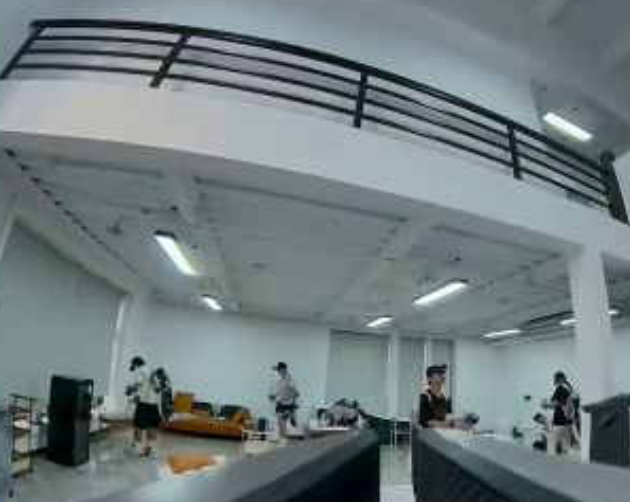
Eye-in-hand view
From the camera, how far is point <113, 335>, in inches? 207.1 in.
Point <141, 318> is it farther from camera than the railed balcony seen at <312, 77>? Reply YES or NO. YES.
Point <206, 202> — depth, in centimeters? 284.5 cm.
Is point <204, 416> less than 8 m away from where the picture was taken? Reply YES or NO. YES.
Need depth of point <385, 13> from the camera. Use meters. 2.965 m.
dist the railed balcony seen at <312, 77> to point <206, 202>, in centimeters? 138.7 cm.
